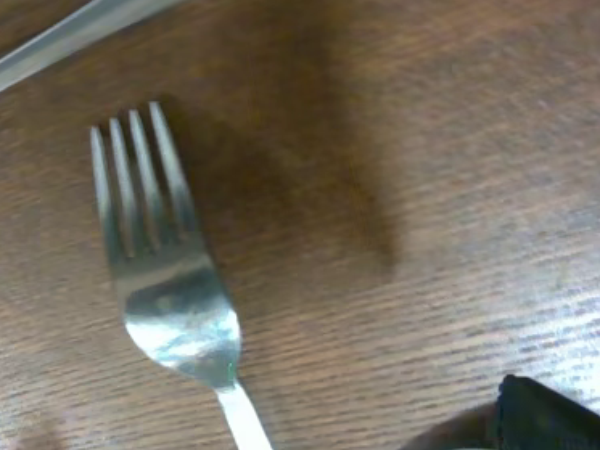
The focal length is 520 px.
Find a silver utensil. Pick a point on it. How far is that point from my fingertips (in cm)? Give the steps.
Where the fingertips would meet: pixel (240, 401), depth ≈ 9.5 cm
Silver utensil: pixel (179, 314), depth ≈ 11.9 cm
Forward = object depth − fingertip depth = 11.9 − 9.5 = 2.4 cm
Right of the fingertips ≈ -1.4 cm
Down from the fingertips ≈ -1.1 cm
Straight-line distance = √(forward² + right² + down²) = √(2.4² + (-1.4)² + (-1.1)²) = 3.0 cm
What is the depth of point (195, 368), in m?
0.12
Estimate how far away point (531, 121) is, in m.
0.11
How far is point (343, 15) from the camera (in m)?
0.11
